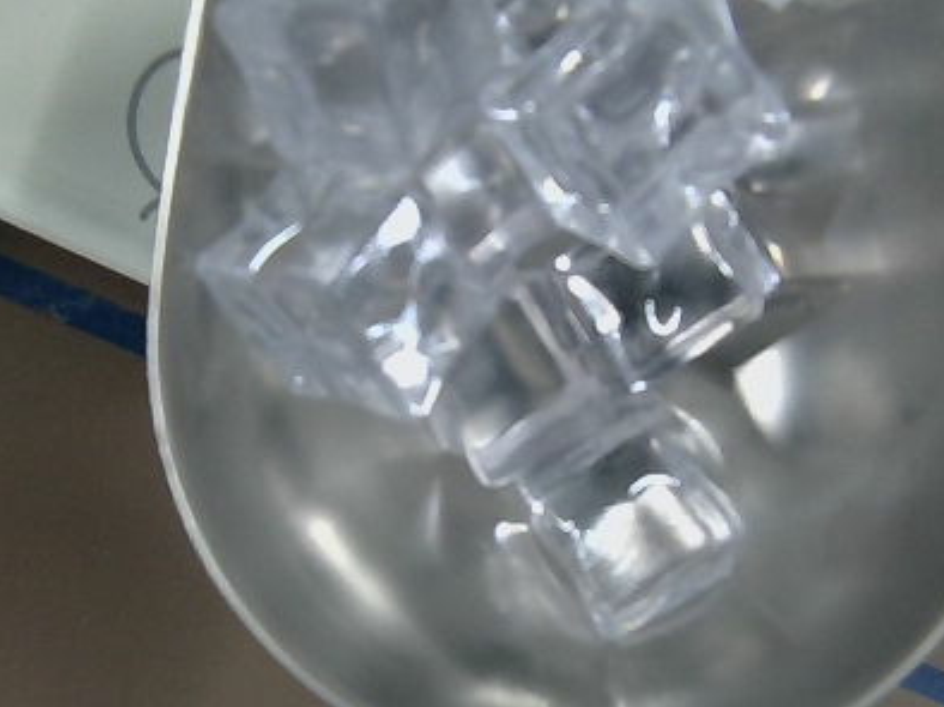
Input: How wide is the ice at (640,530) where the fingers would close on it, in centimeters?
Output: ~2.2 centimeters
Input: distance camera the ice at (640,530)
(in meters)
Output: ~0.137 meters
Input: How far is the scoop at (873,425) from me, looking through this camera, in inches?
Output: ~5.4 inches
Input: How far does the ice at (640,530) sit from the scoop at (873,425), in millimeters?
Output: ~31 millimeters
